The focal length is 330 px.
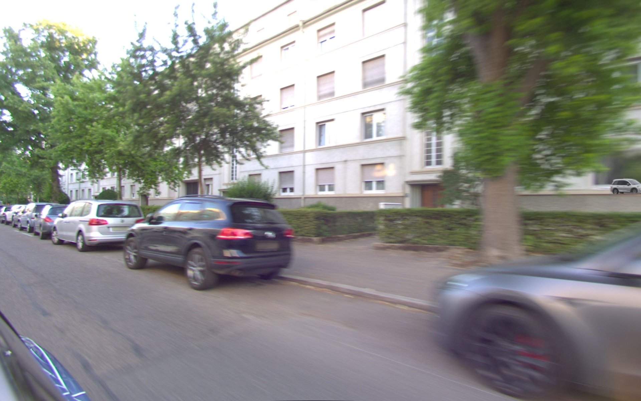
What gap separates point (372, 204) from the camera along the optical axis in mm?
19036

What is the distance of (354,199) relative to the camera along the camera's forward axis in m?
19.8

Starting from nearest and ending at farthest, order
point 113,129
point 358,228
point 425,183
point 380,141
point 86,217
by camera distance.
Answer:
point 86,217
point 358,228
point 425,183
point 380,141
point 113,129

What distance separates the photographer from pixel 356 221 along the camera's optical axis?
571 inches

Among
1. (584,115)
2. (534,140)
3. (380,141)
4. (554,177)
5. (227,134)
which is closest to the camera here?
(534,140)

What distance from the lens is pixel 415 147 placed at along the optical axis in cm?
1765

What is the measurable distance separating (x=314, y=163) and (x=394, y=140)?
5.83 meters

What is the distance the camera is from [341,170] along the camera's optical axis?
20578 mm

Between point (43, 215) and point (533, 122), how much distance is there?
18.3m

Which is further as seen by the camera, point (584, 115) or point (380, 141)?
point (380, 141)

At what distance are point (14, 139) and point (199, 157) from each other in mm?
27152

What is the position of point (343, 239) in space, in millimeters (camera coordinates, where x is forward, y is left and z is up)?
(13361, -1132, -1555)

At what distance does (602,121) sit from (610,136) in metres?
0.34

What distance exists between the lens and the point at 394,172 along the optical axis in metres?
18.2

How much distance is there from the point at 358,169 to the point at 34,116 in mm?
31141

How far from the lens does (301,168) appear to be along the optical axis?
74.9ft

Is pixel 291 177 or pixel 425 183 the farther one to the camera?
pixel 291 177

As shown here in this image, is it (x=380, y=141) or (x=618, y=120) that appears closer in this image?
(x=618, y=120)

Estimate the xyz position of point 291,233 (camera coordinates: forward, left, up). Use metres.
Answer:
(6.67, 0.48, -0.67)

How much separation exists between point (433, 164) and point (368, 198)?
15.5 ft

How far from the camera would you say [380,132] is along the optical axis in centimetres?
1946

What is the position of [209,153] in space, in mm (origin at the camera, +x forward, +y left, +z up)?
(17459, 5547, 2344)

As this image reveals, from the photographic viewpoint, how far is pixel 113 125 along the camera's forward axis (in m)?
21.2
